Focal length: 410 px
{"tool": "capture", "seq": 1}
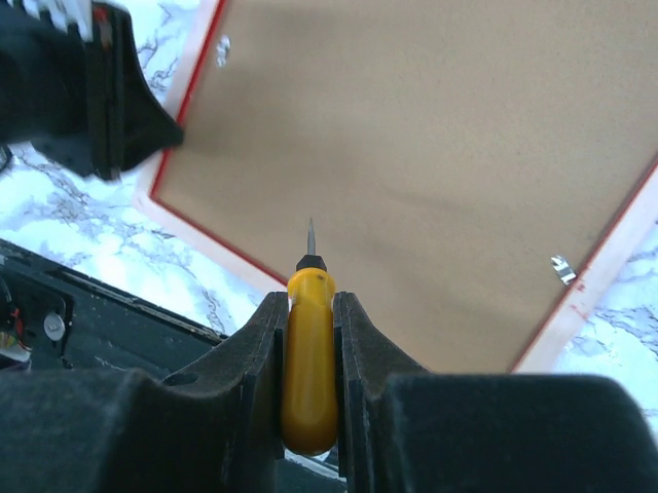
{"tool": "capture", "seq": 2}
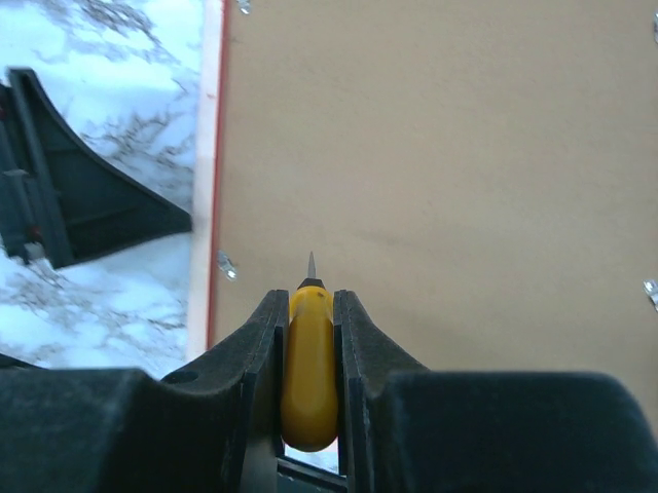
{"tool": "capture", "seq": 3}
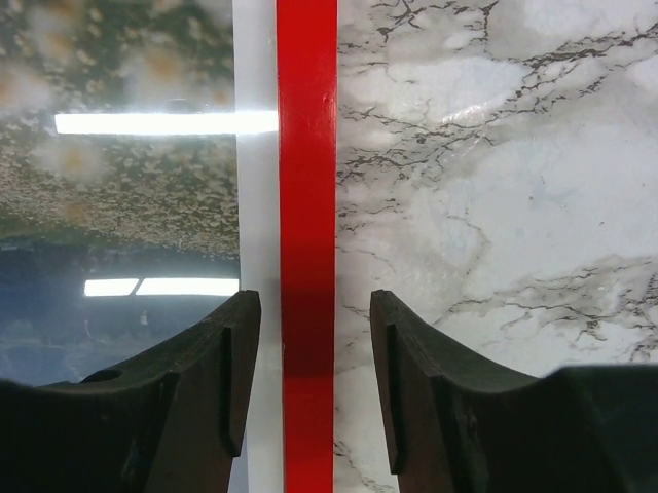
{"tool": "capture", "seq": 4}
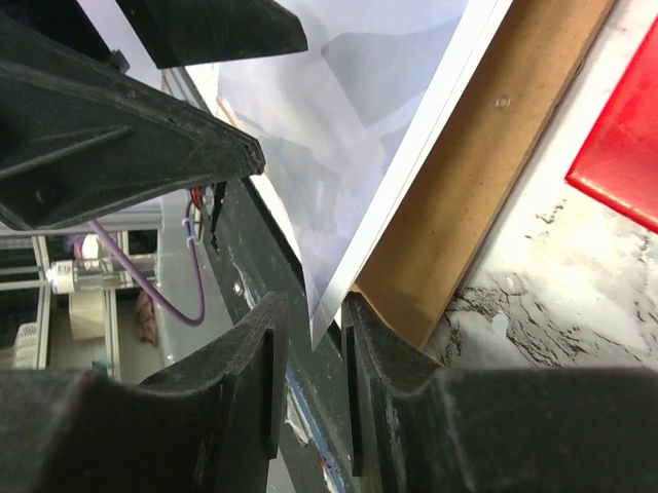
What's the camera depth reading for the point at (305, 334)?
Roughly 242 mm.
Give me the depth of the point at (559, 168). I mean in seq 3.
Looks like 174 mm.
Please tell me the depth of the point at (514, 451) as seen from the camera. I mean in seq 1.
Approximately 30 mm.
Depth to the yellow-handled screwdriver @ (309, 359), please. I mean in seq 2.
Roughly 109 mm from the viewpoint.
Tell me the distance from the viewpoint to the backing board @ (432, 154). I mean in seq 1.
Estimated at 271 mm.
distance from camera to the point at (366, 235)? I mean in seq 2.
Its depth is about 283 mm.
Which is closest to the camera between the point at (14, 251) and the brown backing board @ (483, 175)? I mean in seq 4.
the brown backing board @ (483, 175)
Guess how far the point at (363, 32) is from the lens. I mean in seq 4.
Approximately 160 mm.
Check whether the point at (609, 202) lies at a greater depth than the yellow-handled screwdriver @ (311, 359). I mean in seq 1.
Yes.
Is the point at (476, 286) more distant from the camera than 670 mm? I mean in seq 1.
No.
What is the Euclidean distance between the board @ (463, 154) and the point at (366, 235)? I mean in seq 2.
About 86 mm.
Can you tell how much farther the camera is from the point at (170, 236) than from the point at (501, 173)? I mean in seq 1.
That's about 100 mm.
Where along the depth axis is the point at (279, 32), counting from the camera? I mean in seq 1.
Depth: 295 mm.
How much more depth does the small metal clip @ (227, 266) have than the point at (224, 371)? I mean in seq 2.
Roughly 230 mm.
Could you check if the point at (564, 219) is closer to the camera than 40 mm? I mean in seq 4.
No.
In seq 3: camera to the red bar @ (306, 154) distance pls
Looks like 140 mm.
